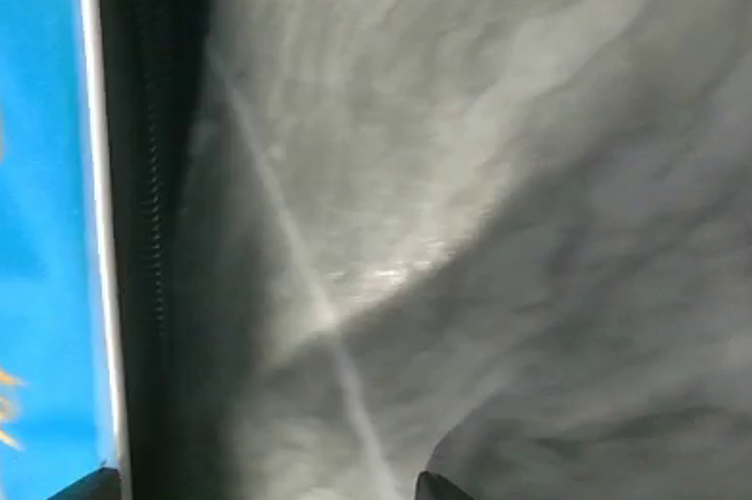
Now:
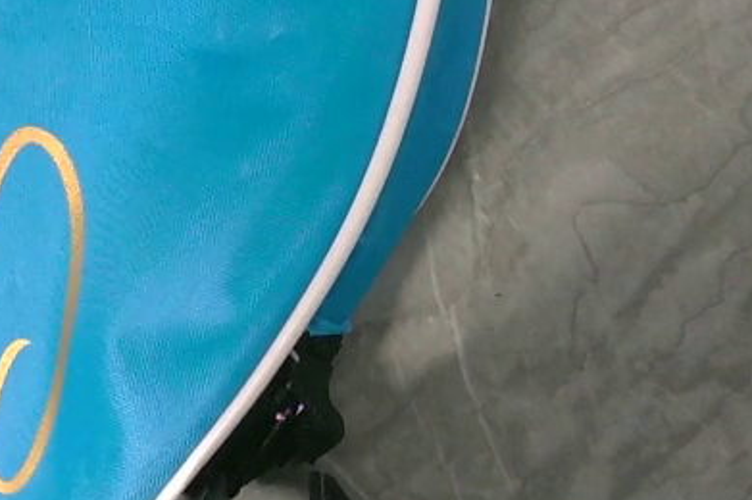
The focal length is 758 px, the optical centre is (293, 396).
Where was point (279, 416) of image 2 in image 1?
moved
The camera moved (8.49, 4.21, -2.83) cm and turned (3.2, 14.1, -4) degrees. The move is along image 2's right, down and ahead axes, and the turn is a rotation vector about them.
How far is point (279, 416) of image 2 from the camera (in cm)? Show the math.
Match in image 1: it moved, so can't triangulate
Depth by eye ≈ 13.4 cm
